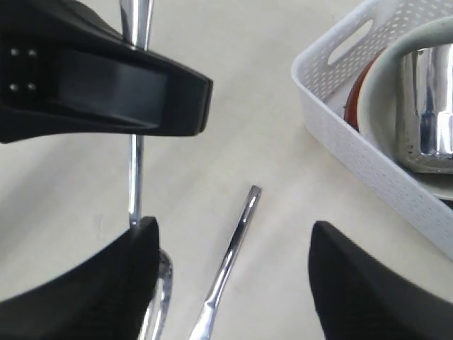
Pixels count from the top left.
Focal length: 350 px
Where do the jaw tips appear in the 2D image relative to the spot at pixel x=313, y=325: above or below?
Above

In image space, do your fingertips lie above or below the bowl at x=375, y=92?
Below

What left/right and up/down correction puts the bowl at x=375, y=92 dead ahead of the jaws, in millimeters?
Right 113 mm, up 25 mm

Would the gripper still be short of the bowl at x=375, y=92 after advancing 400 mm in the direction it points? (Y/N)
N

